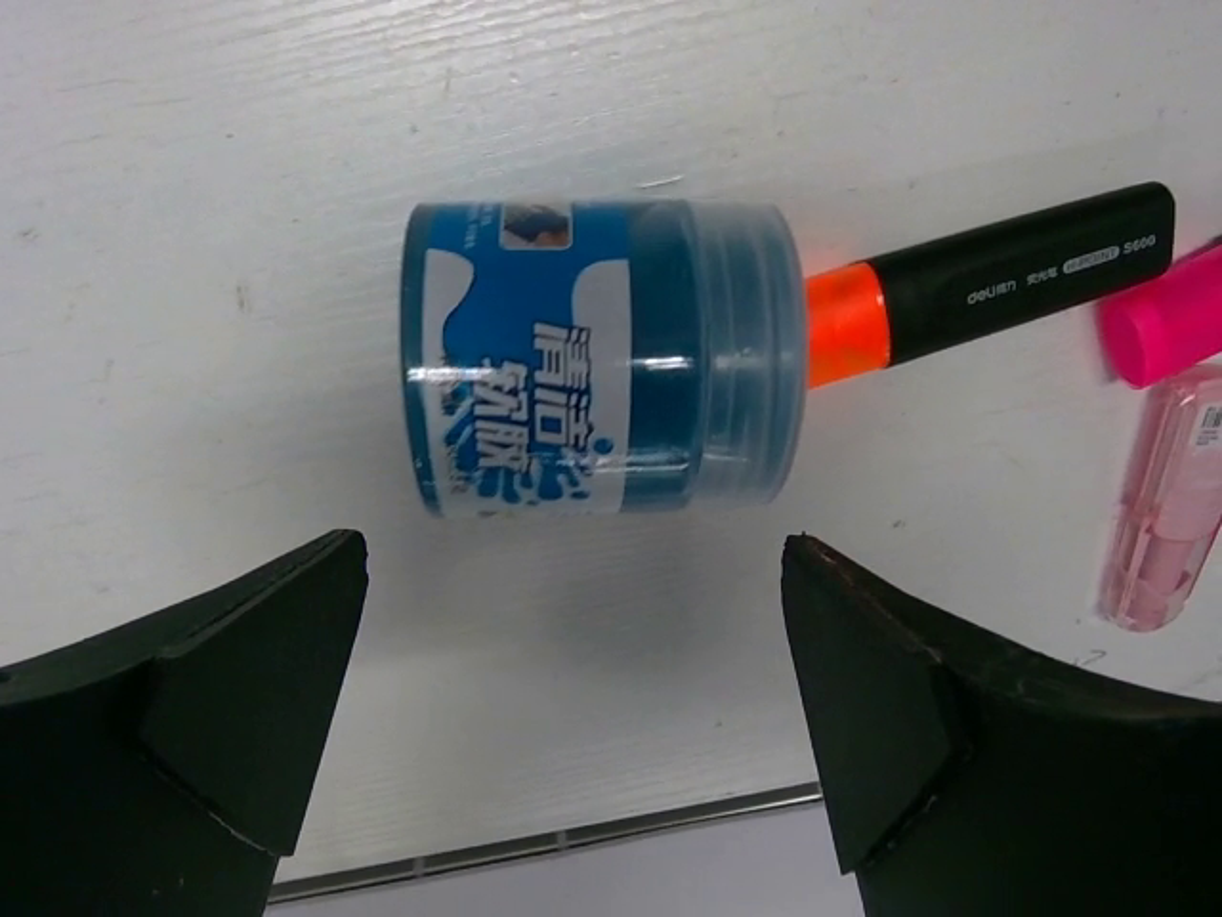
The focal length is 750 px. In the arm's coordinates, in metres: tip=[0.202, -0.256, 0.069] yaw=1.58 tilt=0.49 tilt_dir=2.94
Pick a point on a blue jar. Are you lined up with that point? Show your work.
Blue jar: at (600, 358)
Where the gripper would land: (554, 443)
Gap right in the picture ≈ 0.005 m
Gap up in the picture ≈ 0.040 m
Picture right, in the arm's axes = (cos(yaw), sin(yaw)) = (cos(1.58), sin(1.58)) = (-0.009, 1.000)
Picture up, in the arm's axes = (-sin(yaw), cos(yaw)) = (-1.000, -0.009)
Move = gap right · picture right + gap up · picture up = 0.005 · (-0.009, 1.000) + 0.040 · (-1.000, -0.009) = (-0.040, 0.005) m
Goal = tip + move = (0.202, -0.256) + (-0.040, 0.005) = (0.162, -0.251) m
Length of the move = √((-0.040)² + 0.005²) = 0.040 m
Lined up (within 0.02 m)? 0.040 ≥ 0.02, so no
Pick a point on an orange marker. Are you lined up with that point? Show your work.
Orange marker: at (1011, 258)
Where the gripper would land: (554, 443)
Gap right in the picture ≈ 0.107 m
Gap up in the picture ≈ 0.049 m
Picture right, in the arm's axes = (cos(yaw), sin(yaw)) = (cos(1.58), sin(1.58)) = (-0.009, 1.000)
Picture up, in the arm's axes = (-sin(yaw), cos(yaw)) = (-1.000, -0.009)
Move = gap right · picture right + gap up · picture up = 0.107 · (-0.009, 1.000) + 0.049 · (-1.000, -0.009) = (-0.050, 0.107) m
Goal = tip + move = (0.202, -0.256) + (-0.050, 0.107) = (0.152, -0.149) m
Length of the move = √((-0.050)² + 0.107²) = 0.118 m
Lined up (within 0.02 m)? 0.118 ≥ 0.02, so no
